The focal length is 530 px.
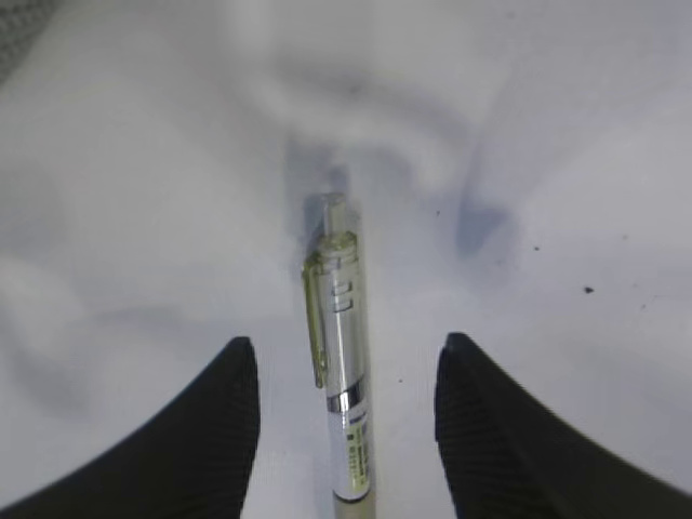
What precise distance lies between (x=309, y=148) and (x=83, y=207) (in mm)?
65

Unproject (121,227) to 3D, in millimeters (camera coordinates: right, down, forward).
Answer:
(-62, -3, 147)

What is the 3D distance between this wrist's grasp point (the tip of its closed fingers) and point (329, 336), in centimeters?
2.3

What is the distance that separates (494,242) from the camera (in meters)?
0.14

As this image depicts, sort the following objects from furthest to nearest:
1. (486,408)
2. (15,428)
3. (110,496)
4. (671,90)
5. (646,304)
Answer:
1. (15,428)
2. (646,304)
3. (671,90)
4. (486,408)
5. (110,496)

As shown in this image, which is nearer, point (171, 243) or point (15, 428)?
point (171, 243)

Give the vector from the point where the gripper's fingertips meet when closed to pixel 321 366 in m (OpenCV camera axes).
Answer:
(-0.006, 0.010, 0.028)

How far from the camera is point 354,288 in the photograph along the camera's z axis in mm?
140

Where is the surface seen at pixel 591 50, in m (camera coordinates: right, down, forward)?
(0.054, -0.042, 0.118)

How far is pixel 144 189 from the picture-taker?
0.14m

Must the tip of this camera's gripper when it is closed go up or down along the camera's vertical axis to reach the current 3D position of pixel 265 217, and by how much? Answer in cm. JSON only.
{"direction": "up", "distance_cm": 3.1}

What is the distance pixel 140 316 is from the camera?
157mm

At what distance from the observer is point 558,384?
15.2 cm

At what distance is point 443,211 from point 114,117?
8.7cm

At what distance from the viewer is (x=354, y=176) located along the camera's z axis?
0.441 feet

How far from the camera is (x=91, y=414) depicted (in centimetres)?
17.4

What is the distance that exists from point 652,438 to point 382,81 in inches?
5.04

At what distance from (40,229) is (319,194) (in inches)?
3.15

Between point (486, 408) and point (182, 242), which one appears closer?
point (486, 408)

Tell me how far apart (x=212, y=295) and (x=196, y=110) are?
0.171 ft

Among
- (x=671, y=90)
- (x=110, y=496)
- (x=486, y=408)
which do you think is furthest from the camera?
(x=671, y=90)

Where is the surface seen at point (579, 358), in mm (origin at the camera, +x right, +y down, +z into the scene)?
(64, 33, 148)

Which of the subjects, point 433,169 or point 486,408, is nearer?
point 486,408

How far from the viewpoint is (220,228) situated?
14.4cm

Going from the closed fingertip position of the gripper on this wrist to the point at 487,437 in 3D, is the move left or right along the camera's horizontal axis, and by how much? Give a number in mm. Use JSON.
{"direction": "right", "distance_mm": 24}

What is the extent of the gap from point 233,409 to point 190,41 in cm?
8.5

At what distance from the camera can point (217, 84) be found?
0.13m
